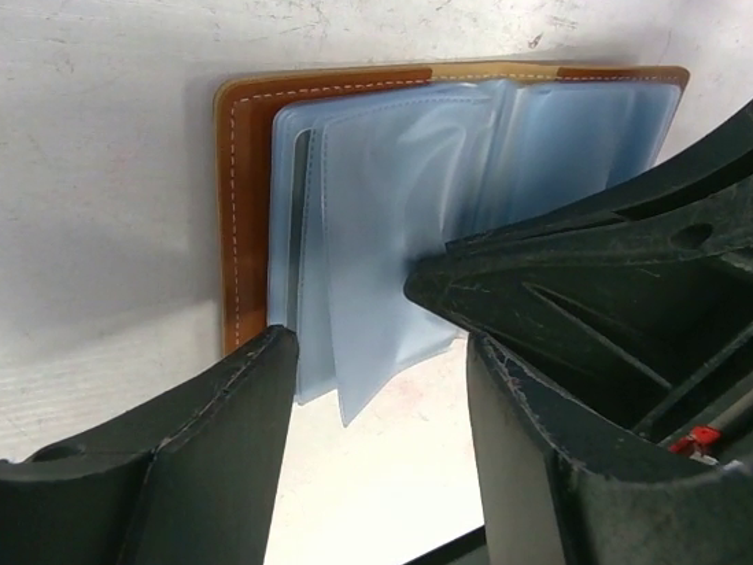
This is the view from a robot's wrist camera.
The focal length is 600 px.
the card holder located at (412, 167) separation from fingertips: 5 cm.
